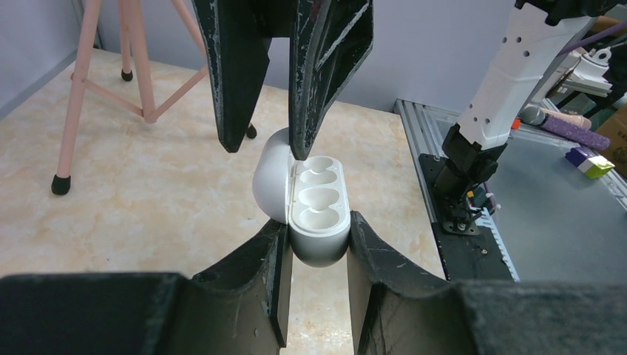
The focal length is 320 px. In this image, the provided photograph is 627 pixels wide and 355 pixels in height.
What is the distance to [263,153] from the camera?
4.94 inches

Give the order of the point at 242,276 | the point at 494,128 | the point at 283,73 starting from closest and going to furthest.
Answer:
the point at 242,276 < the point at 494,128 < the point at 283,73

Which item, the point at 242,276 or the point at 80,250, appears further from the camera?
the point at 80,250

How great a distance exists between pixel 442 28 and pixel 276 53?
0.38 meters

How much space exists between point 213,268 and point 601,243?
0.80 meters

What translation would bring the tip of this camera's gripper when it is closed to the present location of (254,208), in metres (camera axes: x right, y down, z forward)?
(-0.097, 0.028, 0.337)

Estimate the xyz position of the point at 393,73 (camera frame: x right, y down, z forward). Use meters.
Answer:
(0.183, -0.254, 0.779)

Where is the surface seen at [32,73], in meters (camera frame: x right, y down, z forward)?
(-0.525, -0.191, 0.580)

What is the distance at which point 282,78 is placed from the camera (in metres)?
0.75

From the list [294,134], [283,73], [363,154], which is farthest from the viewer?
[283,73]

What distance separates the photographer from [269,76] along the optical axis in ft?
2.47

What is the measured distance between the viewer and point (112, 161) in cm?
48.3

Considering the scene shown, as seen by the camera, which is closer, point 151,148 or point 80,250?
point 80,250

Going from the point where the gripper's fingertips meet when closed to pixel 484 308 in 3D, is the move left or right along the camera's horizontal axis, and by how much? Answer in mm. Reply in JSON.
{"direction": "right", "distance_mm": 17}

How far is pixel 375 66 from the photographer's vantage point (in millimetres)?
764

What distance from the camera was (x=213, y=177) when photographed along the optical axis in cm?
50.9

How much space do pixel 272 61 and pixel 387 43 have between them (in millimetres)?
268

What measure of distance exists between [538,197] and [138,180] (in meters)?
0.77

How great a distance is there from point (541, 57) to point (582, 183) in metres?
0.55

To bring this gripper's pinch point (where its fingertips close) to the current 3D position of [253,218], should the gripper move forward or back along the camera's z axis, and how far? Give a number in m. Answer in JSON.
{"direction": "forward", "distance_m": 0.325}

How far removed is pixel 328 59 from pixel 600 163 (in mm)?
927

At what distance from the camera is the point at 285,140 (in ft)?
0.42

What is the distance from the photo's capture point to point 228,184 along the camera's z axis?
506 millimetres

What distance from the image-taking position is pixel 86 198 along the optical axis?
431 mm

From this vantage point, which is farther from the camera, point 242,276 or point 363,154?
point 363,154

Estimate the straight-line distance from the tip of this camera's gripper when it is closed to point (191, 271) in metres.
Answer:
0.31

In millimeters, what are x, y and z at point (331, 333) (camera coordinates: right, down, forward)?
(16, 189, 385)
